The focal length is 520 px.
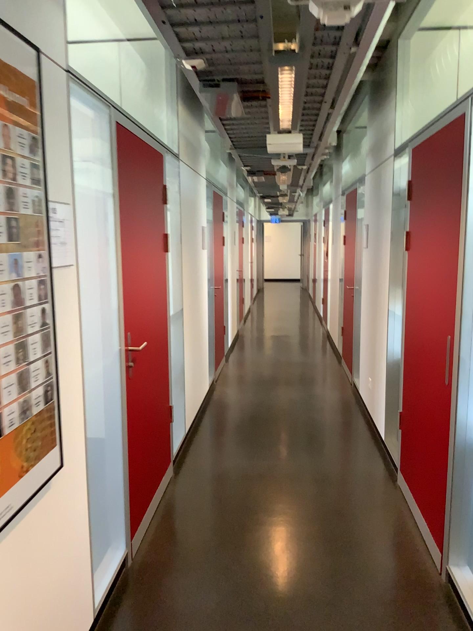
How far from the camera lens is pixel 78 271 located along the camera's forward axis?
79.1 inches

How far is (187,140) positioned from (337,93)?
6.05 feet

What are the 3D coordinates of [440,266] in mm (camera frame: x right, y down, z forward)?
(997, -205, 2545)

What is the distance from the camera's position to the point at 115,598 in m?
2.33

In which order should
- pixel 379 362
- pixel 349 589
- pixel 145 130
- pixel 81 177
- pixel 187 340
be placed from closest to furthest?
pixel 81 177 < pixel 349 589 < pixel 145 130 < pixel 379 362 < pixel 187 340

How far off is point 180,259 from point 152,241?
3.18ft

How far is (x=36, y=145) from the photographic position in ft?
5.06

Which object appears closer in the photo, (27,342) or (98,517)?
(27,342)

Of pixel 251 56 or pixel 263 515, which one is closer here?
pixel 251 56

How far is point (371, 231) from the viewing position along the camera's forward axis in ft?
13.7

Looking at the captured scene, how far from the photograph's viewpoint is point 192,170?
4.41m

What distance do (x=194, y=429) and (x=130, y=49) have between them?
2989 millimetres

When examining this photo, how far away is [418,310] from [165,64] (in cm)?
250

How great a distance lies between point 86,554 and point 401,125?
3282 millimetres

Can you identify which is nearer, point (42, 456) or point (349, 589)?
point (42, 456)

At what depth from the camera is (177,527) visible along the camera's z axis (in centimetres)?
290

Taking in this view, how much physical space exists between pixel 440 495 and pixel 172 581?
1.31 m

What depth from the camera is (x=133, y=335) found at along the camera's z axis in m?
2.68

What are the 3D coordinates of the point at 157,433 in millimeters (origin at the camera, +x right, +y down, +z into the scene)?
(-466, 749, 3141)

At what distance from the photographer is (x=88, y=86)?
2010mm

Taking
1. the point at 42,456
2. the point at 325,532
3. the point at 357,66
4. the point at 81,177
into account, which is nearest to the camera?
the point at 42,456

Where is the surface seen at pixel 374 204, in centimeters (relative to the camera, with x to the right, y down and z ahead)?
(110, -82, 414)

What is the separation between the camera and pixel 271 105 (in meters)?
2.76
